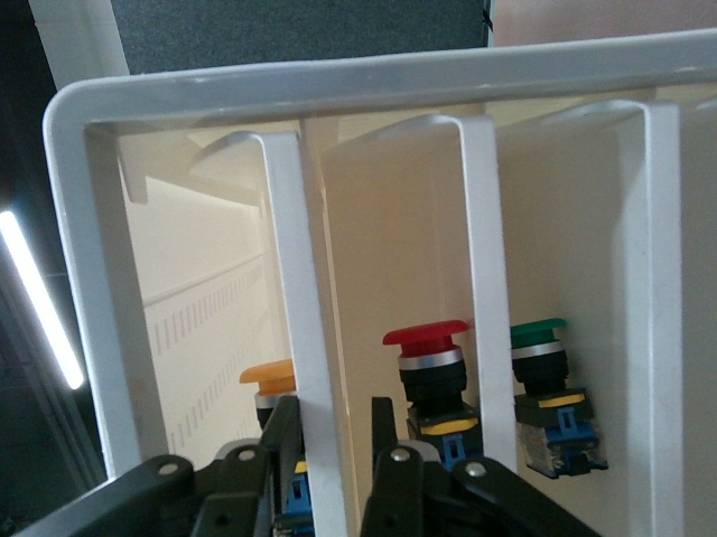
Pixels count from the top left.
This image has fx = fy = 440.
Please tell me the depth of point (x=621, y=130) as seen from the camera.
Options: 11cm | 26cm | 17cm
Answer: 17cm
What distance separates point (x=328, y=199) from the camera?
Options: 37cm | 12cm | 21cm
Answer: 21cm
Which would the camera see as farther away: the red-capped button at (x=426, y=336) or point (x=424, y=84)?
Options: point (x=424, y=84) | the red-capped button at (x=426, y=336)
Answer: the red-capped button at (x=426, y=336)
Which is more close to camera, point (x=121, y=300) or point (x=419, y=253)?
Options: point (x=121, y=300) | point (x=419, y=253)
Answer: point (x=121, y=300)
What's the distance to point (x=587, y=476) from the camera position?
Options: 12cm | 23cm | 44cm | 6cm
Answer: 23cm
